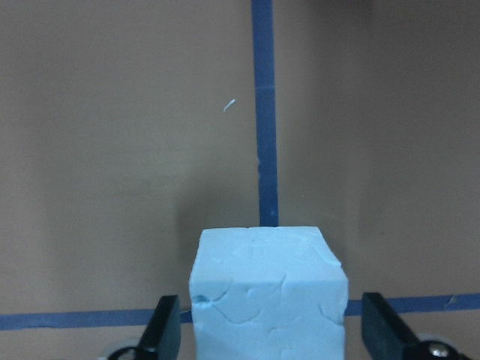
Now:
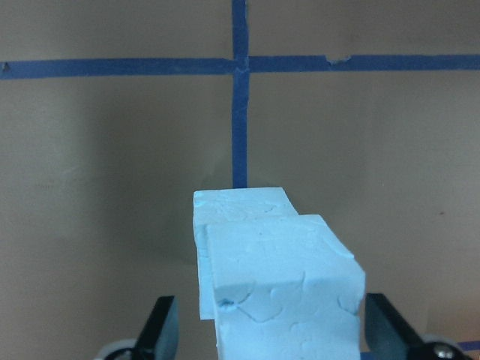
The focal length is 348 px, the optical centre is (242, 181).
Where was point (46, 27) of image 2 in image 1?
out of view
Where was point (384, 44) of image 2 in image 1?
out of view
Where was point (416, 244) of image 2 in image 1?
out of view
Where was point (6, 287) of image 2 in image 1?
out of view
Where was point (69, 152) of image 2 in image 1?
out of view
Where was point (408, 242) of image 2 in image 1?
out of view
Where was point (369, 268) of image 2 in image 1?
out of view
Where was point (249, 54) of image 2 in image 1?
out of view
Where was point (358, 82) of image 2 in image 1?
out of view
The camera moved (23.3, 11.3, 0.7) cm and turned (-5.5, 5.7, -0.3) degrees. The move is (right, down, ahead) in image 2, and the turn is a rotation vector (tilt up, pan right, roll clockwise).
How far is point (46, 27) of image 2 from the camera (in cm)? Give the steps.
Match in image 1: out of view, so can't triangulate
Estimated depth ≈ 19.7 cm
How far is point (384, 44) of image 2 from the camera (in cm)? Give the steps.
Match in image 1: out of view, so can't triangulate
Estimated depth ≈ 21.9 cm
